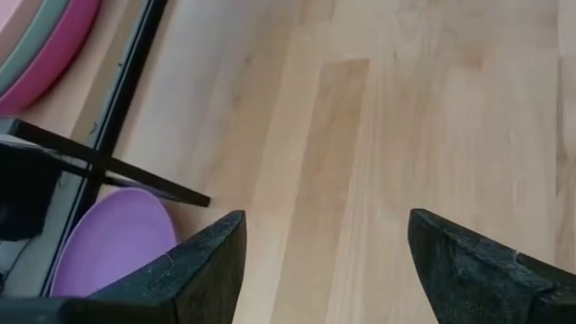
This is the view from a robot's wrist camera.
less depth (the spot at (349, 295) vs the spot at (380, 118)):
The spot at (349, 295).
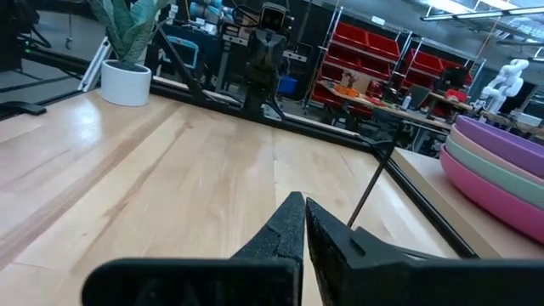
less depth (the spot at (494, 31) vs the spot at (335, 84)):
The spot at (335, 84).
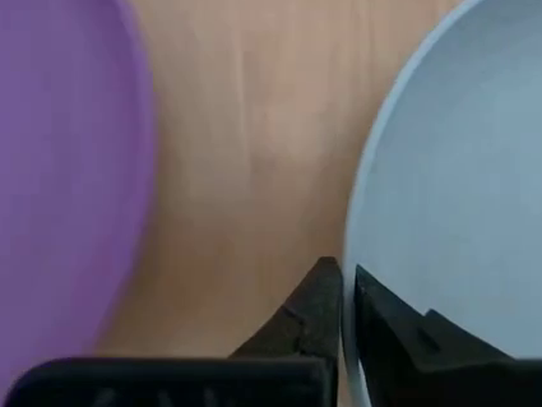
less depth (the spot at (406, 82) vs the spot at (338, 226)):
The spot at (406, 82).
